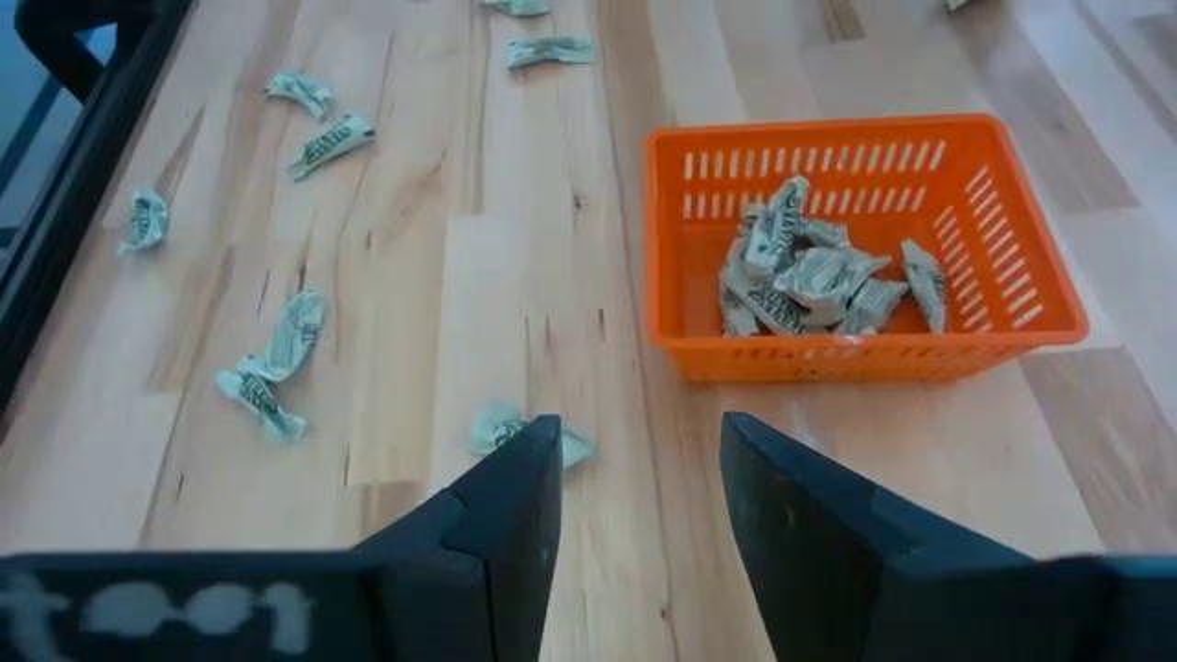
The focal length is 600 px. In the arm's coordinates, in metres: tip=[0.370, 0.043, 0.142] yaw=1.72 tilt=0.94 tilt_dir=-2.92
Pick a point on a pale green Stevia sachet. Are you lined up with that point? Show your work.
Pale green Stevia sachet: at (350, 131)
Going straight down, the gripper lands at: (661, 593)
Gap right in the image: about -0.171 m
Gap up in the image: about 0.262 m
Image right, in the arm's axes = (cos(yaw), sin(yaw)) = (cos(1.72), sin(1.72)) = (-0.149, 0.989)
Image up, in the arm's axes = (-sin(yaw), cos(yaw)) = (-0.989, -0.149)
Move = gap right * image right + gap up * image up = -0.171 * (-0.149, 0.989) + 0.262 * (-0.989, -0.149) = (-0.234, -0.208) m
Target = tip + move = (0.370, 0.043) + (-0.234, -0.208) = (0.136, -0.165) m
Distance to move = sqrt((-0.234)^2 + (-0.208)^2) = 0.313 m
Lined up (within 0.02 m)? 0.313 >= 0.02, so no
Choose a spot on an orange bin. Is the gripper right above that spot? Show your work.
Orange bin: at (916, 177)
Going straight down, the gripper lands at: (661, 593)
Gap right in the image: about 0.132 m
Gap up in the image: about 0.172 m
Image right, in the arm's axes = (cos(yaw), sin(yaw)) = (cos(1.72), sin(1.72)) = (-0.149, 0.989)
Image up, in the arm's axes = (-sin(yaw), cos(yaw)) = (-0.989, -0.149)
Move = gap right * image right + gap up * image up = 0.132 * (-0.149, 0.989) + 0.172 * (-0.989, -0.149) = (-0.190, 0.105) m
Target = tip + move = (0.370, 0.043) + (-0.190, 0.105) = (0.180, 0.148) m
Distance to move = sqrt((-0.190)^2 + 0.105^2) = 0.217 m
Lined up (within 0.02 m)? 0.217 >= 0.02, so no
